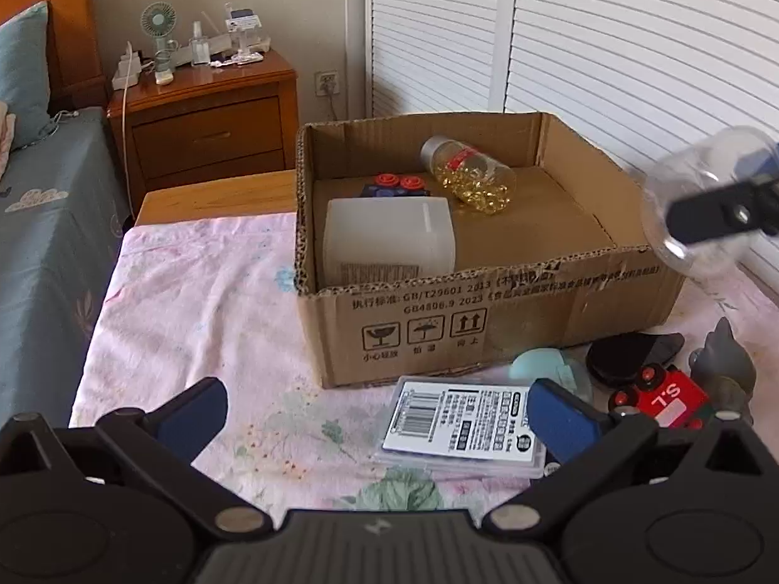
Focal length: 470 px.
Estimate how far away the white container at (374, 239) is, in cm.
29.3
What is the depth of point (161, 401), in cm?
25.9
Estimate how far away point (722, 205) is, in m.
0.118
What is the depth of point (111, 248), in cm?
83.2
